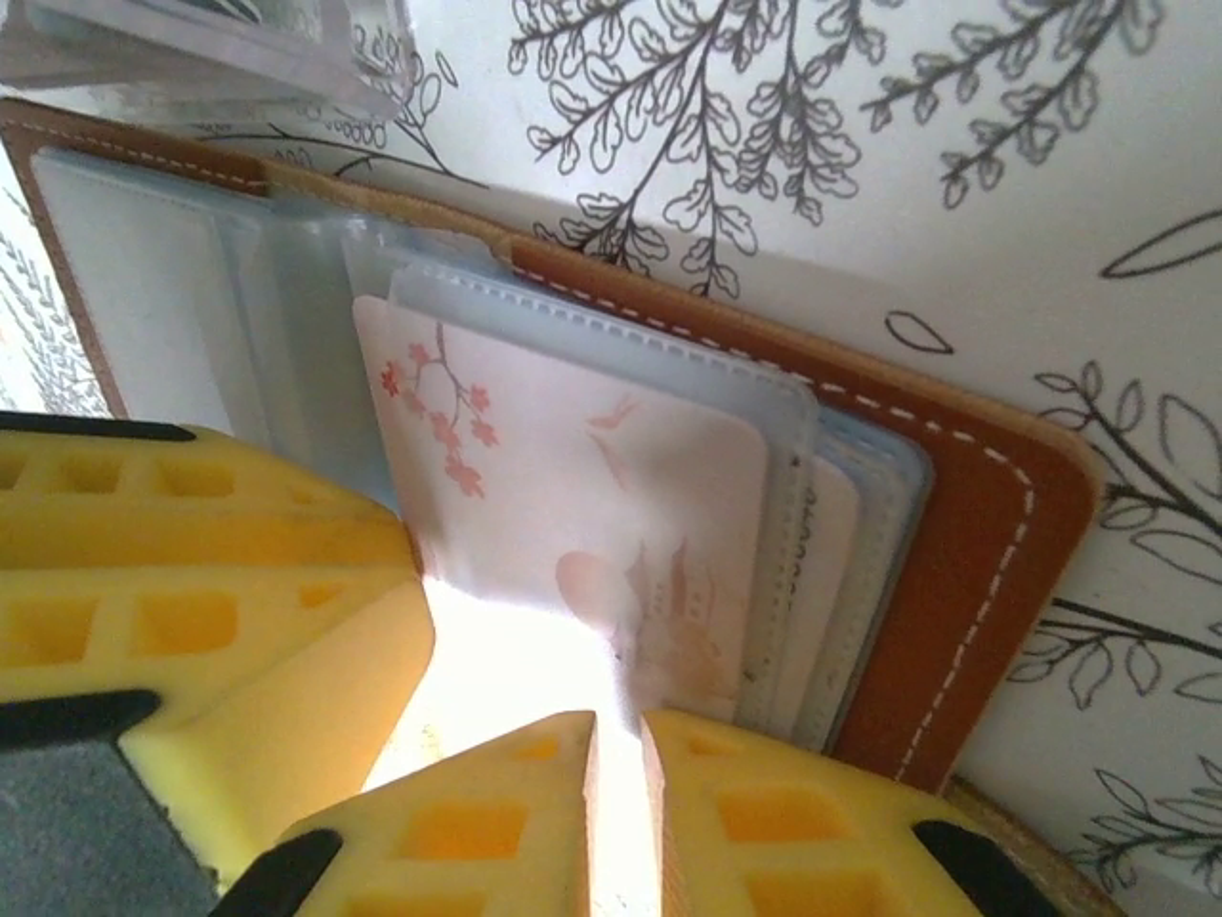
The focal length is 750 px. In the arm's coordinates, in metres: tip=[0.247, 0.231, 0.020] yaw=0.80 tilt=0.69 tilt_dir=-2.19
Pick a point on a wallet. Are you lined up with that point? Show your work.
Wallet: pixel (808, 543)
Where the gripper would land, going straight down: (640, 726)
Offset right in the image: about 0.018 m
Offset up in the image: about 0.037 m
Image right, in the arm's axes = (cos(yaw), sin(yaw)) = (cos(0.80), sin(0.80)) = (0.697, 0.717)
Image up, in the arm's axes = (-sin(yaw), cos(yaw)) = (-0.717, 0.697)
Move = offset right * image right + offset up * image up = 0.018 * (0.697, 0.717) + 0.037 * (-0.717, 0.697) = (-0.014, 0.039) m
New position = tip + move = (0.247, 0.231) + (-0.014, 0.039) = (0.233, 0.270) m
Length of the move = sqrt((-0.014)^2 + 0.039^2) = 0.041 m
Lined up (within 0.02 m)? 0.041 >= 0.02, so no
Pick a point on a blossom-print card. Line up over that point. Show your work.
Blossom-print card: pixel (566, 488)
Where the gripper would land, going straight down: (640, 726)
Offset right in the image: about -0.010 m
Offset up in the image: about 0.033 m
Image right, in the arm's axes = (cos(yaw), sin(yaw)) = (cos(0.80), sin(0.80)) = (0.697, 0.717)
Image up, in the arm's axes = (-sin(yaw), cos(yaw)) = (-0.717, 0.697)
Move = offset right * image right + offset up * image up = -0.010 * (0.697, 0.717) + 0.033 * (-0.717, 0.697) = (-0.031, 0.016) m
New position = tip + move = (0.247, 0.231) + (-0.031, 0.016) = (0.216, 0.247) m
Length of the move = sqrt((-0.031)^2 + 0.016^2) = 0.035 m
Lined up to begin with (within 0.02 m)? 0.035 >= 0.02, so no
